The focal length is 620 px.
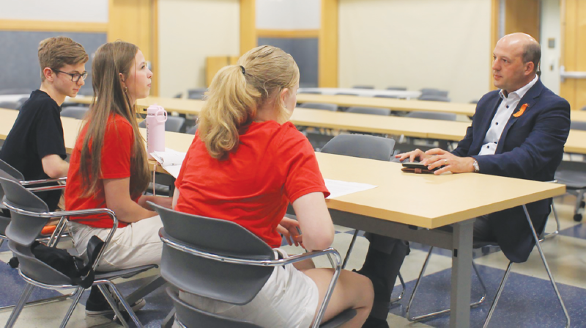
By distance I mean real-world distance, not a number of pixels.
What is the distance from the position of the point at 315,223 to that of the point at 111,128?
999 mm

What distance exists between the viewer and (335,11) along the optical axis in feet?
42.0

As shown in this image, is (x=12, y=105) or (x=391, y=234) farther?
(x=12, y=105)

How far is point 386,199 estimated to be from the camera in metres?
2.03

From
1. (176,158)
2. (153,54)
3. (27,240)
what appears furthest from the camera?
(153,54)

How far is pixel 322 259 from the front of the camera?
3785mm

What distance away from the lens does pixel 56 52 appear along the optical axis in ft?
9.37

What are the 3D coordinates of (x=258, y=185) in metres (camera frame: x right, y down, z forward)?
(-0.10, 0.06, 1.76)

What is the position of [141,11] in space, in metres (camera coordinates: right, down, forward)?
(-2.78, -2.80, 11.46)

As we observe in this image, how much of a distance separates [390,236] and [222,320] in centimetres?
70

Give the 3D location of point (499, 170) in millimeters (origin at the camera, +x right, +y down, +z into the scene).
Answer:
(892, 29, 2693)

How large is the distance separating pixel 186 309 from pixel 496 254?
2759 millimetres

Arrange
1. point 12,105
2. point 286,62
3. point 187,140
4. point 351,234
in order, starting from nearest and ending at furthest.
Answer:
point 286,62 < point 187,140 < point 351,234 < point 12,105

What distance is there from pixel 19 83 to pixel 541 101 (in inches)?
360

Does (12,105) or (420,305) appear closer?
(420,305)

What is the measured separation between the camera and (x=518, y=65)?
2977 mm

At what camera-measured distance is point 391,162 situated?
2.83m

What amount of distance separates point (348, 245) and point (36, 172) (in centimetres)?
196

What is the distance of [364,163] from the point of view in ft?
9.24

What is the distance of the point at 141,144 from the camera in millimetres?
2424

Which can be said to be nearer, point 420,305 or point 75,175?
point 75,175

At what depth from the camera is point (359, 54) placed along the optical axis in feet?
41.0

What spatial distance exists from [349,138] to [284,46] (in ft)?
33.7
